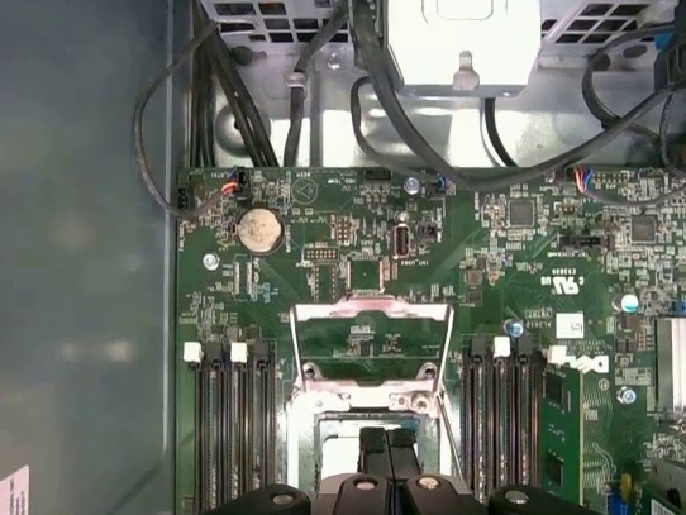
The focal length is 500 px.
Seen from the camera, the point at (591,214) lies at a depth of 23.4 cm.
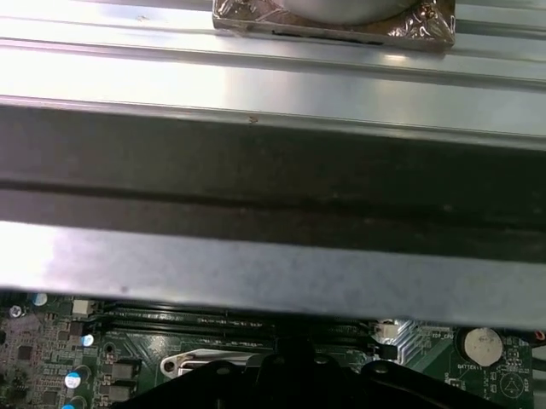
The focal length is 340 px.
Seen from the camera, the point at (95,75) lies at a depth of 22.0 cm.
